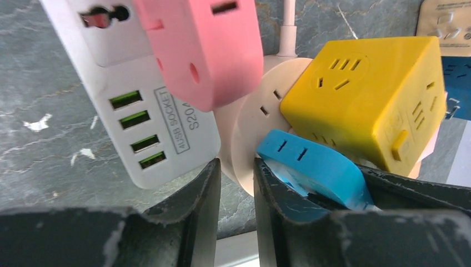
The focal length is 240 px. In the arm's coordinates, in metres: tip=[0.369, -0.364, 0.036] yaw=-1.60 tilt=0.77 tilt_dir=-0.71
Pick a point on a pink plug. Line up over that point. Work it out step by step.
Pink plug: pixel (216, 69)
Spot straight below the gripper: (236, 164)
Offset right in the picture ≈ -0.041 m
Offset up in the picture ≈ 0.060 m
Picture right, in the arm's axes = (cos(yaw), sin(yaw)) = (cos(-1.60), sin(-1.60)) = (-0.029, -1.000)
Picture up, in the arm's axes = (-sin(yaw), cos(yaw)) = (1.000, -0.029)
Move = offset right × picture right + offset up × picture up = -0.041 × (-0.029, -1.000) + 0.060 × (1.000, -0.029) = (0.061, 0.039) m
Goal = tip + move = (0.369, -0.364) + (0.061, 0.039) = (0.430, -0.325) m
Distance to move = √(0.061² + 0.039²) = 0.072 m
Lined up before moving (within 0.02 m)? 0.072 ≥ 0.02, so no
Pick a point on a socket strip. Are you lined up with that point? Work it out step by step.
Socket strip: pixel (444, 16)
Spot straight below the gripper: (236, 164)
Offset right in the picture ≈ 0.232 m
Offset up in the picture ≈ 0.099 m
Picture right, in the arm's axes = (cos(yaw), sin(yaw)) = (cos(-1.60), sin(-1.60)) = (-0.029, -1.000)
Picture up, in the arm's axes = (-sin(yaw), cos(yaw)) = (1.000, -0.029)
Move = offset right × picture right + offset up × picture up = 0.232 × (-0.029, -1.000) + 0.099 × (1.000, -0.029) = (0.092, -0.235) m
Goal = tip + move = (0.369, -0.364) + (0.092, -0.235) = (0.461, -0.599) m
Distance to move = √(0.092² + (-0.235)²) = 0.252 m
Lined up (within 0.02 m)? 0.252 ≥ 0.02, so no
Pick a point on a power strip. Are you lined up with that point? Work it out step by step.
Power strip: pixel (164, 134)
Spot straight below the gripper: (236, 164)
Offset right in the picture ≈ -0.043 m
Offset up in the picture ≈ 0.028 m
Picture right, in the arm's axes = (cos(yaw), sin(yaw)) = (cos(-1.60), sin(-1.60)) = (-0.029, -1.000)
Picture up, in the arm's axes = (-sin(yaw), cos(yaw)) = (1.000, -0.029)
Move = offset right × picture right + offset up × picture up = -0.043 × (-0.029, -1.000) + 0.028 × (1.000, -0.029) = (0.029, 0.042) m
Goal = tip + move = (0.369, -0.364) + (0.029, 0.042) = (0.398, -0.322) m
Distance to move = √(0.029² + 0.042²) = 0.051 m
Lined up (within 0.02 m)? 0.051 ≥ 0.02, so no
